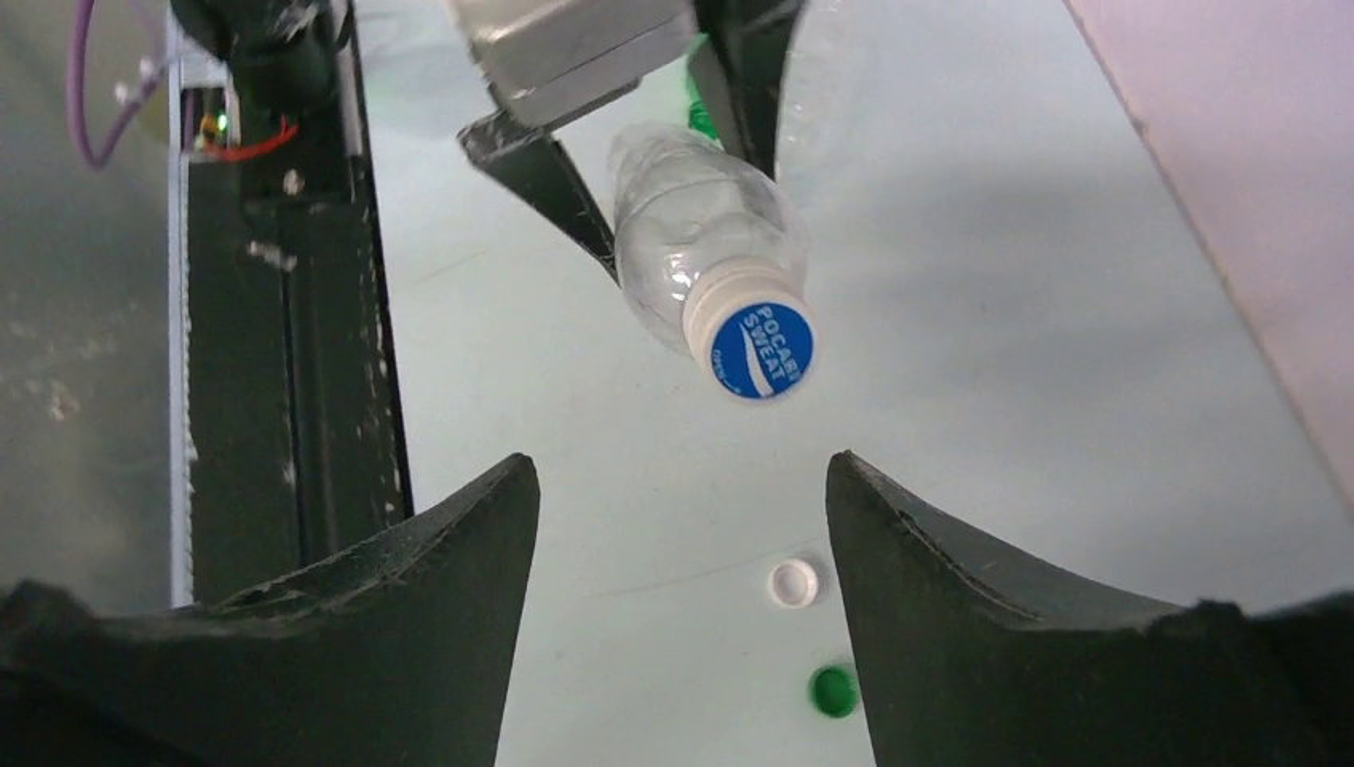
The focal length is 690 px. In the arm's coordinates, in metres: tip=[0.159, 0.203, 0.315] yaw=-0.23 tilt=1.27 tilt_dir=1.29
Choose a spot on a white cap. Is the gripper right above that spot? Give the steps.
White cap: at (744, 312)
Going straight down, the gripper lands at: (605, 595)
Error right in the image ≈ 0.014 m
Error up in the image ≈ 0.033 m
Image right, in the arm's axes = (cos(yaw), sin(yaw)) = (cos(-0.23), sin(-0.23)) = (0.974, -0.228)
Image up, in the arm's axes = (-sin(yaw), cos(yaw)) = (0.228, 0.974)
Move = error right × image right + error up × image up = 0.014 × (0.974, -0.228) + 0.033 × (0.228, 0.974) = (0.021, 0.029) m
Target = tip + move = (0.159, 0.203) + (0.021, 0.029) = (0.180, 0.232) m
Distance to move = √(0.021² + 0.029²) = 0.036 m
Lined up (within 0.02 m)? 0.036 ≥ 0.02, so no
